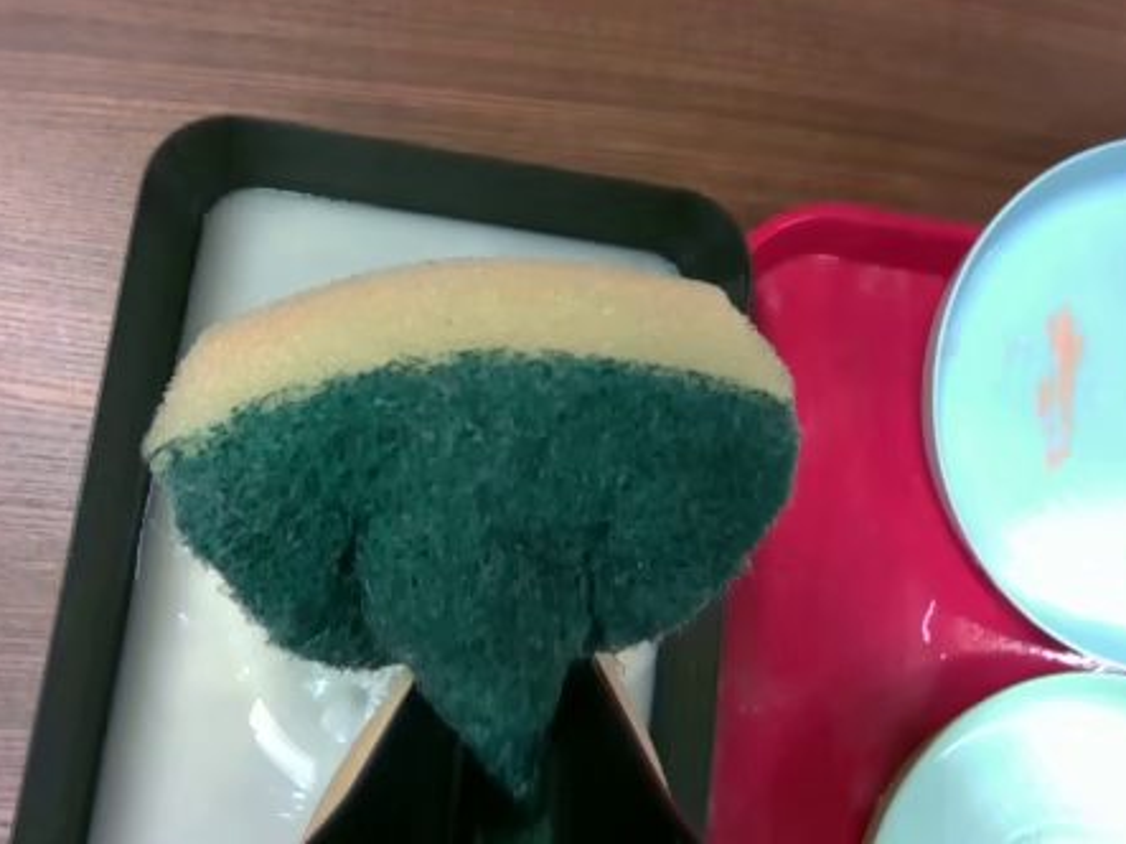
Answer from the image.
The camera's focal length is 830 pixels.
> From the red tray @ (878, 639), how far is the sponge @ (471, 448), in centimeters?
26.7
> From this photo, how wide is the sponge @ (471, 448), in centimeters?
4.5
